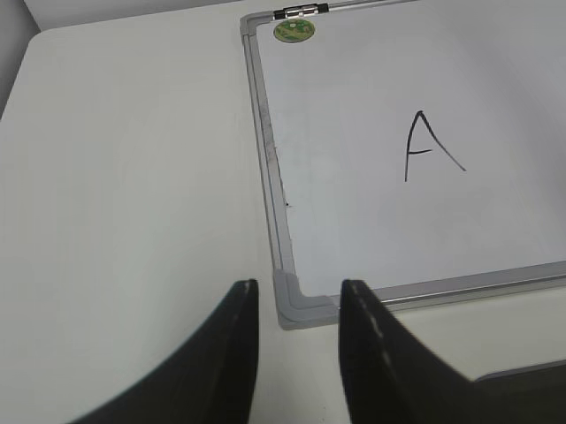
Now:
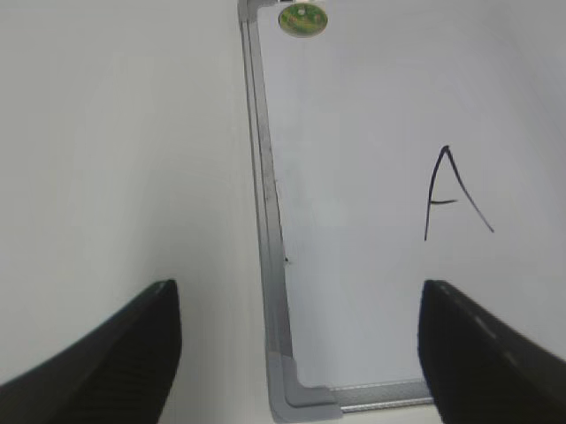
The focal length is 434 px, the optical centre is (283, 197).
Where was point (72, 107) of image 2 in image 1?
[107, 107]
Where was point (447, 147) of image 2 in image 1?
[421, 111]
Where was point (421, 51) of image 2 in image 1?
[395, 45]
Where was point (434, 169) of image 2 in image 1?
[411, 128]
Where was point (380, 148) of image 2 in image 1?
[364, 117]
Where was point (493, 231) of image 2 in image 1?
[464, 170]
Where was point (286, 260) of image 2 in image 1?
[287, 204]
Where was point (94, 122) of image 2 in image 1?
[125, 116]
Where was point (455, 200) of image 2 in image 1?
[430, 150]
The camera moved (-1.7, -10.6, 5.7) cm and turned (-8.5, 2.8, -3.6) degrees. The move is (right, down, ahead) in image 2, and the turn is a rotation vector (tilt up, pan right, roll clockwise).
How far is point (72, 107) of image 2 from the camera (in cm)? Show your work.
Match in image 1: (107, 107)
Lens distortion: small
With the camera's turn undone = (107, 107) rotated by (8.5, -2.8, 3.6) degrees = (82, 22)
Parallax in y = 22 - 107 = -85 px
Pixels from centre = 22 - 197 = -175 px
Depth = (focal length * move down - pixels from centre * move ahead) / parallax = (434 * (-10.6) - (-175) * 5.7) / (-85) = (-4600.4 - (-997.5)) / (-85) = -3602.9 / (-85) = 42.4 cm
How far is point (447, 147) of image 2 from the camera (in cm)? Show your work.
Match in image 1: (421, 111)
Lens distortion: small
With the camera's turn undone = (421, 111) rotated by (8.5, -2.8, 3.6) degrees = (410, 52)
Parallax in y = 52 - 147 = -95 px
Pixels from centre = 52 - 197 = -145 px
Depth = (focal length * move down - pixels from centre * move ahead) / parallax = (434 * (-10.6) - (-145) * 5.7) / (-95) = (-4600.4 - (-826.5)) / (-95) = -3773.9 / (-95) = 39.7 cm
